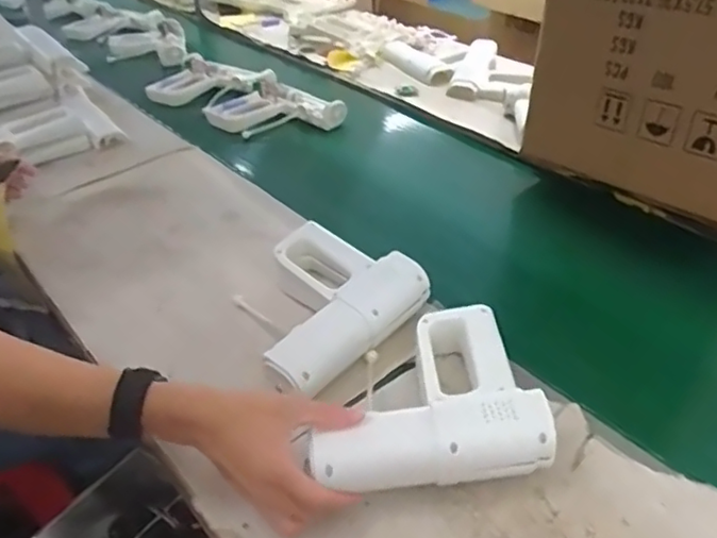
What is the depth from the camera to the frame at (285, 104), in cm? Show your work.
Edges: (204, 116), (344, 103)
Physical size across the line of sight ≈ 27.8 cm
Size in pixels = √((344 - 204)² + (116 - 103)²) = 141 px
Focal length ≈ 650 px
Distance = focal length · physical size / size in pixels = 650 · 27.8 / 141 = 128.2 cm
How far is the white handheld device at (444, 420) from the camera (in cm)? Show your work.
Edges: (311, 434), (555, 434)
Physical size across the line of sight ≈ 23.4 cm
Size in pixels = 555 - 311 = 244 px
Distance = focal length · physical size / size in pixels = 650 · 23.4 / 244 = 62.3 cm
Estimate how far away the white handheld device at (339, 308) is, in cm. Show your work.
Edges: (312, 221), (312, 397)
Physical size across the line of sight ≈ 20.4 cm
Size in pixels = 397 - 221 = 176 px
Distance = focal length · physical size / size in pixels = 650 · 20.4 / 176 = 75.3 cm
